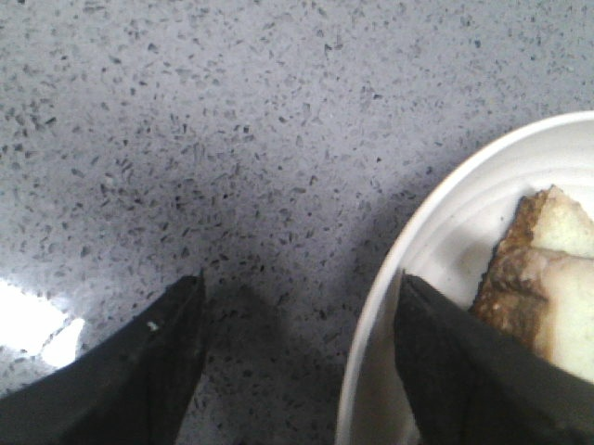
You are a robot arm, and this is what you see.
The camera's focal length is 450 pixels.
> How far is pixel (349, 76) from where the picture was taken, in metres? Digits only.
0.148
> How far is pixel (321, 179) from where the picture was taken, in metres? Digits only.
0.141
> How far is pixel (401, 32) from where the picture was taken, in metres? Digits only.
0.156
> How far is pixel (225, 247) from where the picture was taken, in metres? Digits only.
0.130
> How far is pixel (440, 82) from where the picture was taken, in metres? Digits only.
0.158
> How far is pixel (478, 33) from where the picture was taken, in metres? Digits only.
0.165
